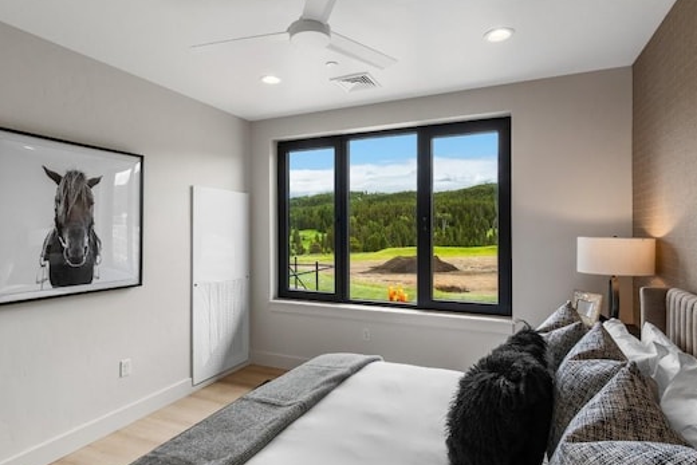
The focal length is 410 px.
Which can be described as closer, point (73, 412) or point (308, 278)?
point (73, 412)

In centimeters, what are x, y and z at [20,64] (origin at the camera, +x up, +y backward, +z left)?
(94, -229, 185)

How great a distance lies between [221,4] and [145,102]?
1.36 meters

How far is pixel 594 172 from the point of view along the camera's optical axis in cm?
300

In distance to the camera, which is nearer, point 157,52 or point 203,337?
point 157,52

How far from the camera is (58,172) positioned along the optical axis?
2.45 metres

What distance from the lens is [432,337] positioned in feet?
11.4

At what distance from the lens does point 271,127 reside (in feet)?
13.6

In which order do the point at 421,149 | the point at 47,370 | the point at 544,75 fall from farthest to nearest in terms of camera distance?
the point at 421,149
the point at 544,75
the point at 47,370

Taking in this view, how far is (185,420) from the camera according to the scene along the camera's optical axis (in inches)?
118

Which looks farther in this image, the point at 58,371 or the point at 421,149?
the point at 421,149

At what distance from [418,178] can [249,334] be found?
7.56 ft

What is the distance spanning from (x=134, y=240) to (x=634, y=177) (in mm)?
3542

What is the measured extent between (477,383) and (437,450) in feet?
1.24

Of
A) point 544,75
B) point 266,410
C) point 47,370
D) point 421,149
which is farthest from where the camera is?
point 421,149

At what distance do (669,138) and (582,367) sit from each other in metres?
1.64

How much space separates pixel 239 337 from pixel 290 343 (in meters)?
0.51

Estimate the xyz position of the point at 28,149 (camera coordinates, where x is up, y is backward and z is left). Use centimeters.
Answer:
(47, -229, 180)

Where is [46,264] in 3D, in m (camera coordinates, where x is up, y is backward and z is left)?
(-0.19, -2.39, 1.78)

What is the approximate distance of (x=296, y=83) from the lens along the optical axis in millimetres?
3179

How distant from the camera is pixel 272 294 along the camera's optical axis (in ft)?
13.8

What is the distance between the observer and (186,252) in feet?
11.4

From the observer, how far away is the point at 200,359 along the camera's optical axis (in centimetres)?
355
